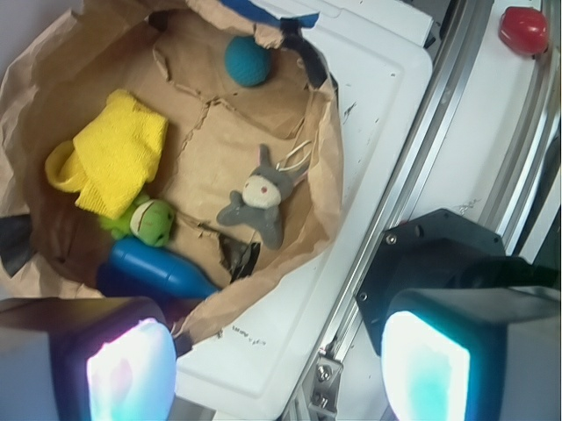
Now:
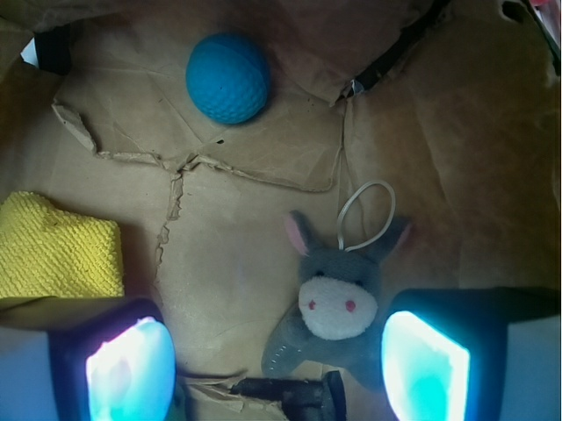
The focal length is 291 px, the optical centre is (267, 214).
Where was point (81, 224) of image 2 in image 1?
[150, 114]
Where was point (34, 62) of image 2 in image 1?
[146, 20]
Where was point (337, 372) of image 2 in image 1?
[259, 244]
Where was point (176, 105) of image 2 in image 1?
[217, 66]
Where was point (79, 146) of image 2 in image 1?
[159, 74]
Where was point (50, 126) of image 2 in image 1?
[147, 59]
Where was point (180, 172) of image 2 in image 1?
[208, 104]
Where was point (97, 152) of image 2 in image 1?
[168, 80]
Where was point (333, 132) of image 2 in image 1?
[301, 107]
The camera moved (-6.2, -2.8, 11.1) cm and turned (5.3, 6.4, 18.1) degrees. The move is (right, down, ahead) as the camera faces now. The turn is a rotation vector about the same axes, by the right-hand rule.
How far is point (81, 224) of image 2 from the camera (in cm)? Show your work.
In image 1: (150, 114)
Lens distortion: too large to triangulate
Depth by eye ≈ 11.8 cm
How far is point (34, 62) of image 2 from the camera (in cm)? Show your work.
In image 1: (146, 20)
Lens distortion: too large to triangulate
Depth by eye ≈ 13.5 cm
